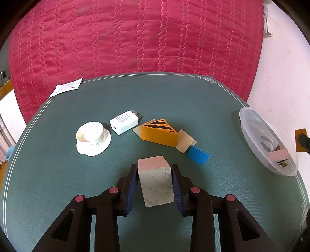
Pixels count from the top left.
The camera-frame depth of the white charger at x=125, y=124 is 19.4 cm.
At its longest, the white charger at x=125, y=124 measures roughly 5.1 cm.
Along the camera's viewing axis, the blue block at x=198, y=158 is 16.3 cm out.
